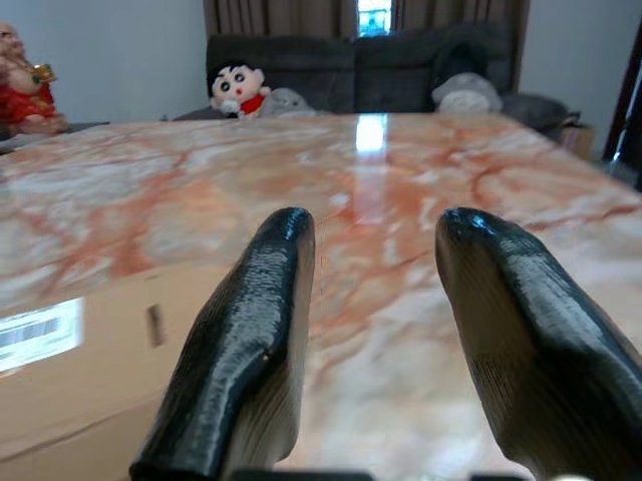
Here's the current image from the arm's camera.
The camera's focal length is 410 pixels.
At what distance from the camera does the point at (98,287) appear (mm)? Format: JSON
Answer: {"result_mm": 286}
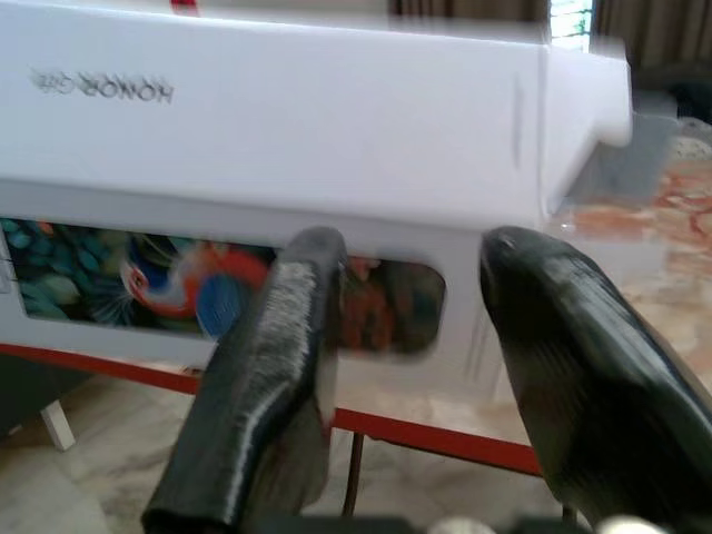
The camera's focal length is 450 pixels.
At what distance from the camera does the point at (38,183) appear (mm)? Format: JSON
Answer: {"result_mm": 156}
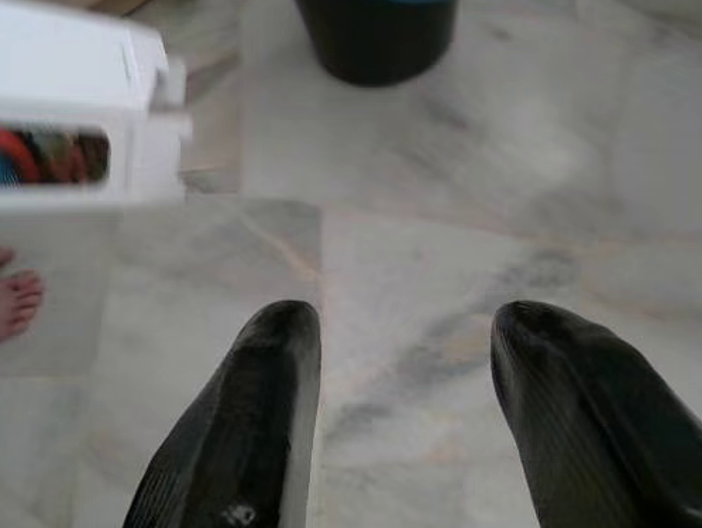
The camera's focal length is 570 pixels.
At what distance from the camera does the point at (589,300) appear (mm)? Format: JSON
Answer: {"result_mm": 756}
